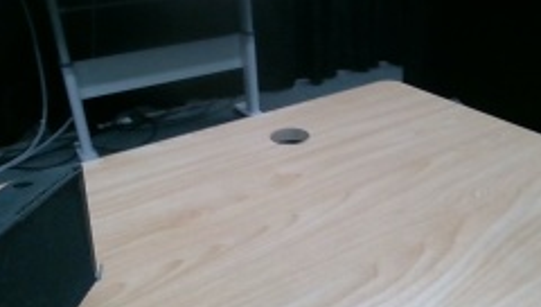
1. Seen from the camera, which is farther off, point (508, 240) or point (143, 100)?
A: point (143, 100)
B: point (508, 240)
A
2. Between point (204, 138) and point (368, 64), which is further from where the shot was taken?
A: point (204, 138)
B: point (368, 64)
B
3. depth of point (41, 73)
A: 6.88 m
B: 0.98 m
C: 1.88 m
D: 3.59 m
C
